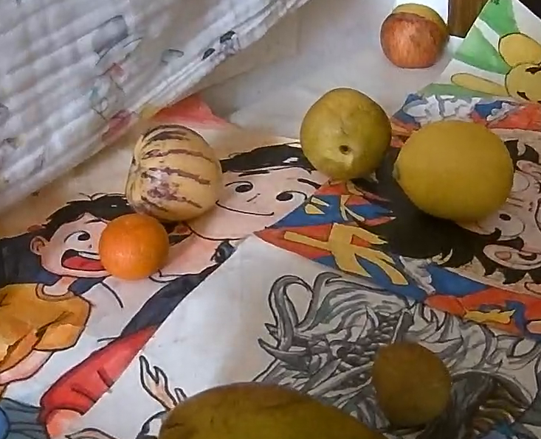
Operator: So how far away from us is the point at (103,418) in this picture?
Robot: Depth: 7.2 in.
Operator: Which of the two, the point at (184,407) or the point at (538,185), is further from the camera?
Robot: It would be the point at (538,185).
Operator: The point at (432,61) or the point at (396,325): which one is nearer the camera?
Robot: I'd say the point at (396,325).
